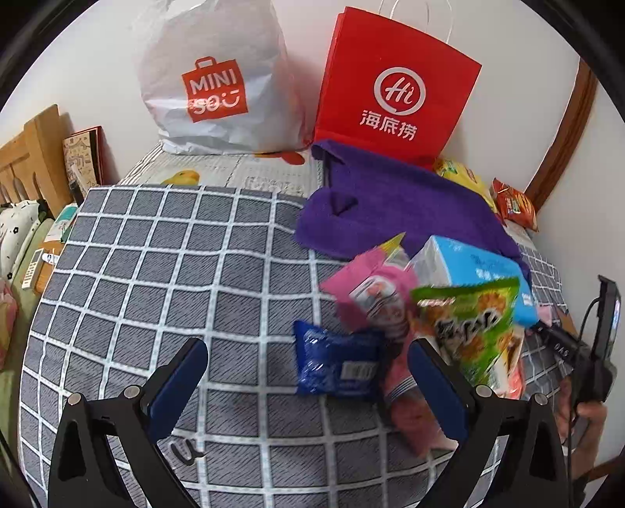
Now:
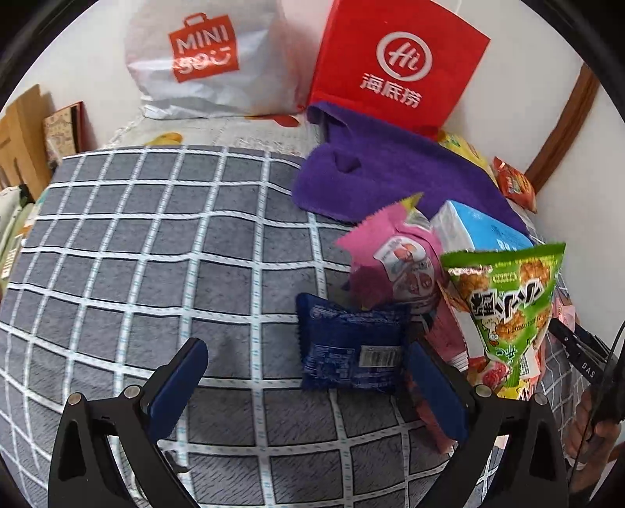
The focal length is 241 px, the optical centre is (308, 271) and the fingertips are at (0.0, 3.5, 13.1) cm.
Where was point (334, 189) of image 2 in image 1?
[330, 230]
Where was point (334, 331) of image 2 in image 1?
[323, 350]
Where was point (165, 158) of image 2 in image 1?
[184, 197]
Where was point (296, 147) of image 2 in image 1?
[300, 186]
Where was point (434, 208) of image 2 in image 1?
[422, 242]
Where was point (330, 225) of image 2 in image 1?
[327, 261]
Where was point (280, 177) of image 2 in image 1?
[285, 218]
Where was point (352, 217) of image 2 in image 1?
[345, 254]
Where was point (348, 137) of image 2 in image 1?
[348, 174]
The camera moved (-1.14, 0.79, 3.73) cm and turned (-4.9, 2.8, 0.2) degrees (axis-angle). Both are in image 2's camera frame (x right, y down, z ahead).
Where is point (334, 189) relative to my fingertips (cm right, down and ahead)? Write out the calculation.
Same point in image 1: (330, 230)
Lens distortion: too large to triangulate
Depth ~ 18.0 cm
Right of the camera ~ 2.1 cm
Down from the camera ~ -6.4 cm
From the fingertips = (right, down, depth) - fingertips = (2.1, -6.4, 18.0) - (0.0, 3.5, 13.1) = (2.1, -9.9, 4.9) cm
If I closed now, would that point be between the fingertips? no
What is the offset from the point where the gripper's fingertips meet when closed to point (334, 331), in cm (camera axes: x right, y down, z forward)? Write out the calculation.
Same point in image 1: (323, 350)
Lens distortion: small
Corrected for the turn = (323, 350) rotated by (4.9, -2.8, -0.2) degrees = (311, 328)
Shift in x = 311 - 334 = -23 px
Pixels from centre = 311 - 308 = 3 px
Depth = (focal length * move right - pixels from centre * move ahead) / shift = (241 * (-1.14) - 3 * 3.73) / (-23) = (-274.74 - 11.19) / (-23) = -285.93 / (-23) = 12.4 cm
Right of the camera = (x - centre x) * depth / focal length = (334 - 308) * 12.4 / 241 = 1.3 cm
Down from the camera = (y - centre y) * depth / focal length = (331 - 271) * 12.4 / 241 = 3.1 cm
From the fingertips = (right, down, depth) - fingertips = (1.3, 3.1, 12.4) - (0.0, 3.5, 13.1) = (1.3, -0.4, -0.7) cm
If I closed now, would that point be between the fingertips? yes
